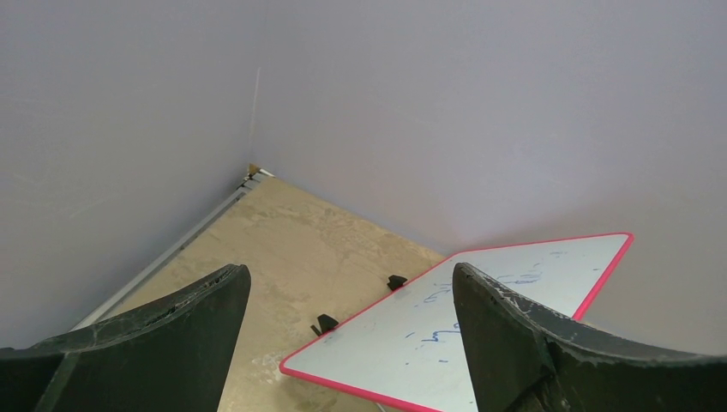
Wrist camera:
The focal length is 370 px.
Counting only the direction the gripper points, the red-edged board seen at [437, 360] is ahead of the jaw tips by 4 cm.
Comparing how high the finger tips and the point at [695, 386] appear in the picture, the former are higher.
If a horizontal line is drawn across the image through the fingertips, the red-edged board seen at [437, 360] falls below it.
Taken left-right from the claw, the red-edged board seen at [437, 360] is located 7 cm right.
